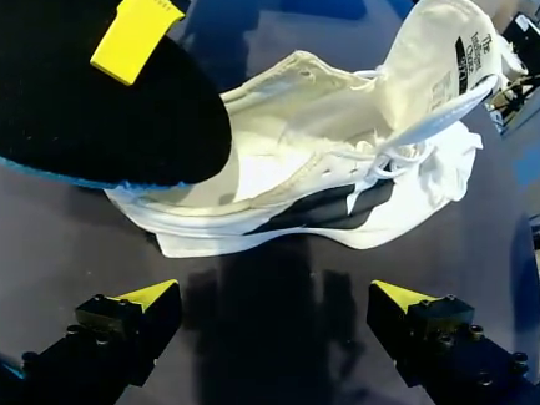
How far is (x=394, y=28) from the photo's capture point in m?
0.298

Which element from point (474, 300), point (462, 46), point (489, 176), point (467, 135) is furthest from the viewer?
point (489, 176)

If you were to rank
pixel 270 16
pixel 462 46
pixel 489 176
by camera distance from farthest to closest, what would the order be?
pixel 270 16
pixel 489 176
pixel 462 46

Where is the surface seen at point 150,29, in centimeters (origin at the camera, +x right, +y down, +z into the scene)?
(-4.9, -6.8, 8.1)

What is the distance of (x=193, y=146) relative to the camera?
0.110 m

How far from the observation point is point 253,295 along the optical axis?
194 mm

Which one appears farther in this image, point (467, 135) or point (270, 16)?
point (270, 16)

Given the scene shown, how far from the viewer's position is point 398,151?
0.122 m

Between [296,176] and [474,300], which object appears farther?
[474,300]

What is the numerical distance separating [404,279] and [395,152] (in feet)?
0.428

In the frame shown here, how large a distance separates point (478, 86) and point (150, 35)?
0.400 feet

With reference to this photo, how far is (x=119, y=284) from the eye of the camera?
0.628ft

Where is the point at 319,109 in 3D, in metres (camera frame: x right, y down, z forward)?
(0.032, -0.059, 0.158)

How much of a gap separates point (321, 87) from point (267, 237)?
11.4 centimetres

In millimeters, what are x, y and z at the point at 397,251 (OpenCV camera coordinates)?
(109, 43, 206)

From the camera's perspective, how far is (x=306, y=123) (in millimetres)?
178

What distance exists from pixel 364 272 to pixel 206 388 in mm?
161

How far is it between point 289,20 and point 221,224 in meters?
0.299

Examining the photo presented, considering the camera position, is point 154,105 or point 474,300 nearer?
point 154,105

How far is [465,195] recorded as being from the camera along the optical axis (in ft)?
0.727

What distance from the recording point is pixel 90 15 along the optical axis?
0.067m

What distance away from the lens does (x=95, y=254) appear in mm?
198

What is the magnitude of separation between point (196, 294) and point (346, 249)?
12.5cm
